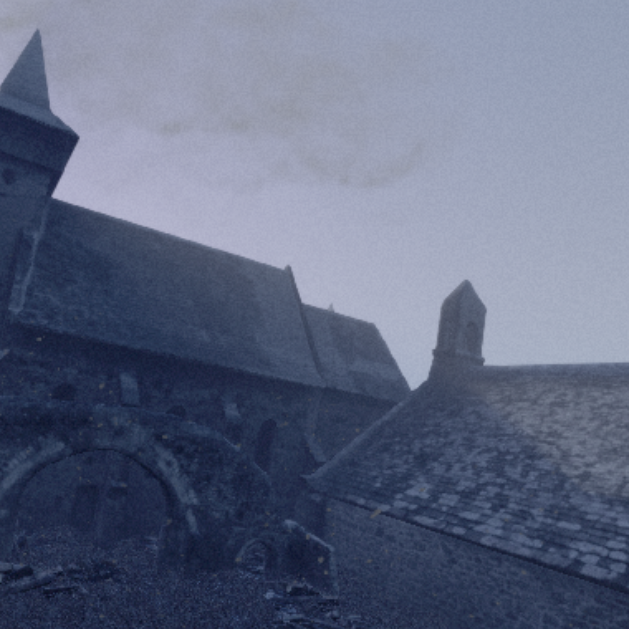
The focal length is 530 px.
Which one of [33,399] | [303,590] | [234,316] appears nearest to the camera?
[33,399]

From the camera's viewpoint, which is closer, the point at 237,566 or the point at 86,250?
the point at 237,566

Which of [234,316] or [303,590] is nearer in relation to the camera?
[303,590]

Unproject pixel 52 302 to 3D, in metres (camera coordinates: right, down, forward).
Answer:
(-9.61, -0.45, 18.32)

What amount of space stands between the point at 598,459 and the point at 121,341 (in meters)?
15.5

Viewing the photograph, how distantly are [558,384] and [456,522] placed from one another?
294 inches

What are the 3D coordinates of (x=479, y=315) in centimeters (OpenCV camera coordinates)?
(738, 20, 2604)

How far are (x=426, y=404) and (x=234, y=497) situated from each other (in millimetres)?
10519

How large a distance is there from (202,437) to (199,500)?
1.94m

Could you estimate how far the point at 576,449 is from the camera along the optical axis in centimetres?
1677

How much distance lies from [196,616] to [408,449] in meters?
11.2

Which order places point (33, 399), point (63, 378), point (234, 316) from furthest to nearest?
1. point (234, 316)
2. point (63, 378)
3. point (33, 399)

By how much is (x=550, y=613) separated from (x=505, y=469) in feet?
15.7

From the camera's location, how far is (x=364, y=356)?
28.4 m

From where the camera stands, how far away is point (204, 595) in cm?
1278

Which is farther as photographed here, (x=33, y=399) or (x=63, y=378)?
(x=63, y=378)

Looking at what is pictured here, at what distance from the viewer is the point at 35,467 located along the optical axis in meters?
13.3

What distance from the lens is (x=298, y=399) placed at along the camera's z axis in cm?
2342

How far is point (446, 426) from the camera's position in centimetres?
2118

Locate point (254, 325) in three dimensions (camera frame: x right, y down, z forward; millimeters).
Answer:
(-2854, 567, 24177)

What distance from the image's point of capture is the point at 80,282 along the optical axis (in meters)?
19.8

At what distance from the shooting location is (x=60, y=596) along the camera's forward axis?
10.7 metres

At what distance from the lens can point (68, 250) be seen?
812 inches
